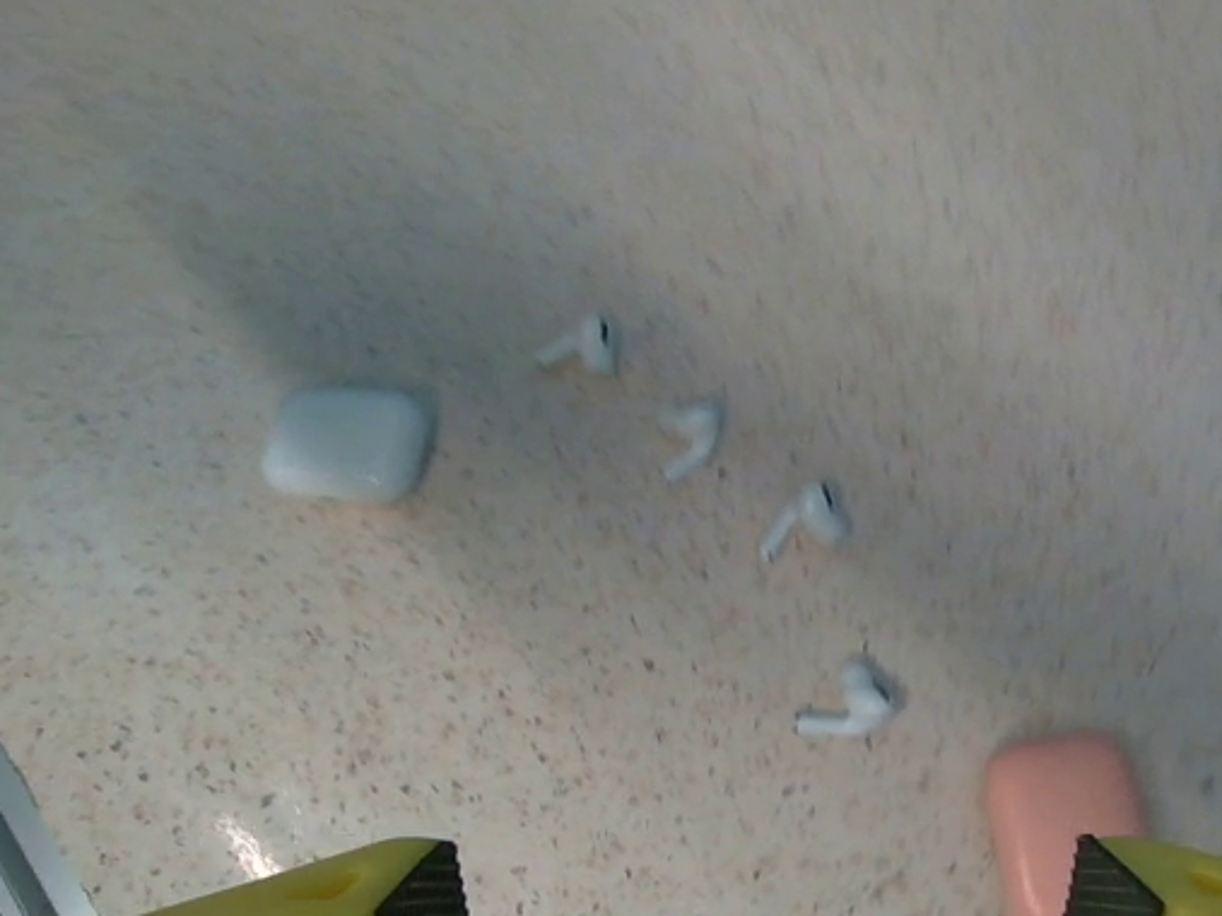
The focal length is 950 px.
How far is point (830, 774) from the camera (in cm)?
30.3
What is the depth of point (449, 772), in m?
0.315
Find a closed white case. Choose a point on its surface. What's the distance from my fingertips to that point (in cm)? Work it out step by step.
Where the fingertips would meet: at (764, 885), depth ≈ 9.3 cm
Closed white case: at (348, 444), depth ≈ 34.4 cm
Ahead = object depth - fingertip depth = 34.4 - 9.3 = 25.1 cm
Right of the fingertips ≈ -14.8 cm
Down from the fingertips ≈ -6.8 cm
Straight-line distance = sqrt(ahead^2 + right^2 + down^2) = sqrt(25.1^2 + (-14.8)^2 + (-6.8)^2) = 29.9 cm
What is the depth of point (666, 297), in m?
0.375
